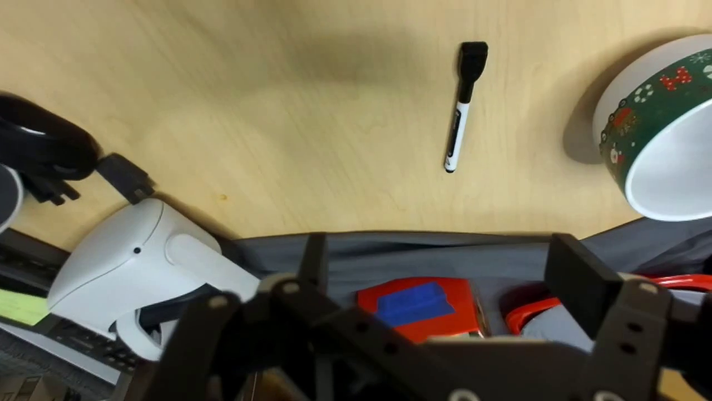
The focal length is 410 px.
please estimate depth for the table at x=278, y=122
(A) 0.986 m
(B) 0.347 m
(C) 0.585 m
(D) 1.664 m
B
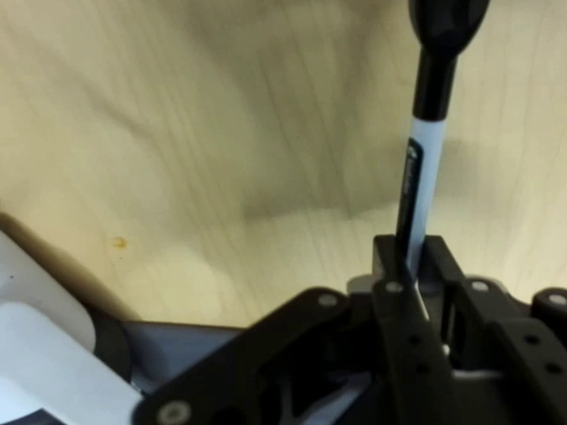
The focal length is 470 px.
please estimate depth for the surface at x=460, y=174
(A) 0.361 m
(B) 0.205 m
B
